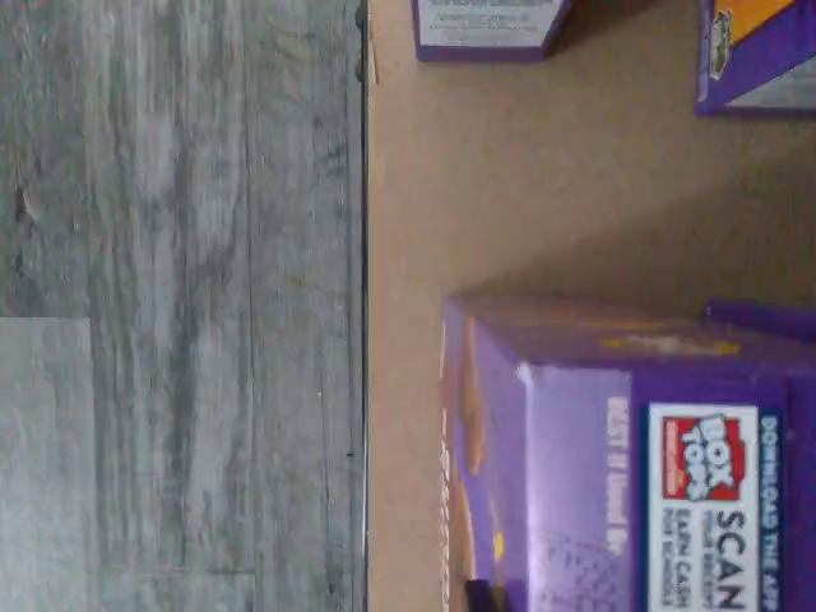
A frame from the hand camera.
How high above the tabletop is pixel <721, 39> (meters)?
It's 0.026 metres up.
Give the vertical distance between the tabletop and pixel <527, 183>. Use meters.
It's 0.000 metres up.
